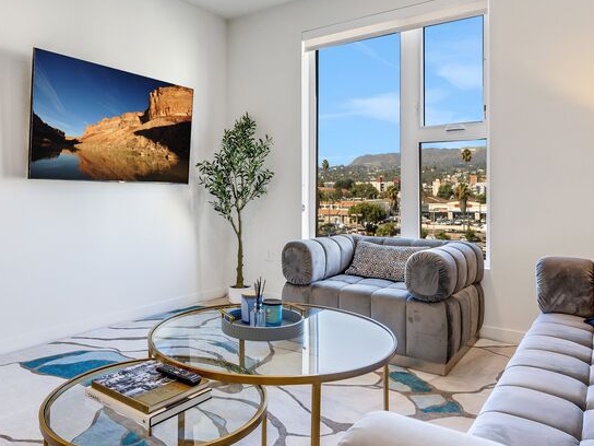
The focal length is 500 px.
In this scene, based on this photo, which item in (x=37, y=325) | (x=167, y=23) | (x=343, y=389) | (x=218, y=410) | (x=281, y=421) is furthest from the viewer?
(x=167, y=23)

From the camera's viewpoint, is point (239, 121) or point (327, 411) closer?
point (327, 411)

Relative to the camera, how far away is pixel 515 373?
5.76 feet

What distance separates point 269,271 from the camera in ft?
14.7

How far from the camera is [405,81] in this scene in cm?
384

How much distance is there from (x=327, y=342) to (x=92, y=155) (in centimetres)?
221

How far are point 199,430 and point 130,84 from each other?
2.74 metres

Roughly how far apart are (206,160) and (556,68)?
2.69m

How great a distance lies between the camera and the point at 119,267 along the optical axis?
3651 mm

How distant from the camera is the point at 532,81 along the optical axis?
10.8 feet

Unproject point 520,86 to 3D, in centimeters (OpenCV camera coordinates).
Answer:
(141, -88, 333)

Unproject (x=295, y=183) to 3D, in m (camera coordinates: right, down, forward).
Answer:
(-0.04, -0.35, 4.27)

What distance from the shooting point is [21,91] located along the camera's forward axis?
9.66 ft

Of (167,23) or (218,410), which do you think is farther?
(167,23)

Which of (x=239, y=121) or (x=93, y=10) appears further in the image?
(x=239, y=121)

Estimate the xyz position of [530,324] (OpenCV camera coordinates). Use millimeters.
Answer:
(1449, 624, 3406)

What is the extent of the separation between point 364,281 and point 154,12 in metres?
2.62

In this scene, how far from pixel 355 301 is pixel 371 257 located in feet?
1.85

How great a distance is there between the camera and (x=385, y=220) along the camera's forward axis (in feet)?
13.2

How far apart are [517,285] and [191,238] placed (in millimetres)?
2485

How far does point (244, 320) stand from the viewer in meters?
2.06

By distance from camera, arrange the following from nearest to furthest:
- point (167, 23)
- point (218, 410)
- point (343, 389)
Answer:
point (218, 410) < point (343, 389) < point (167, 23)

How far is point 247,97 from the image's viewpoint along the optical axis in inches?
177
